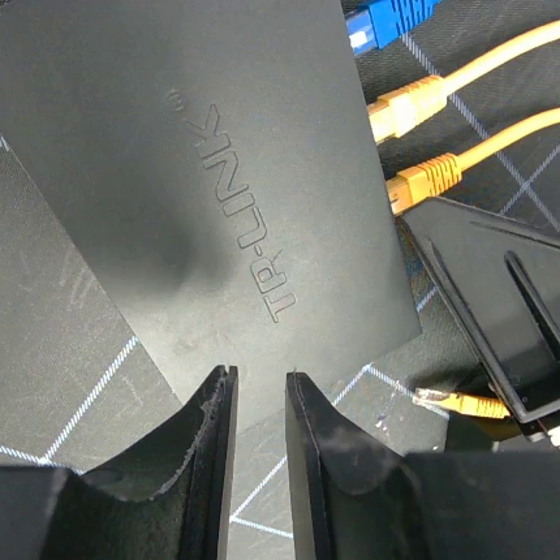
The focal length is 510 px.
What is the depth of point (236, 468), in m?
0.253
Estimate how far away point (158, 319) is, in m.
0.171
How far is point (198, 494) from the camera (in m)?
0.071
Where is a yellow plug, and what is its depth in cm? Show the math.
Location: (397, 111)
Edges: (400, 87), (415, 125)
Size in pixels = sqrt((415 - 400)^2 + (125 - 87)^2) = 41 px
True size: about 1.3 cm
Distance = focal length * true size / size in pixels = 510 * 1.3 / 41 = 16.2 cm
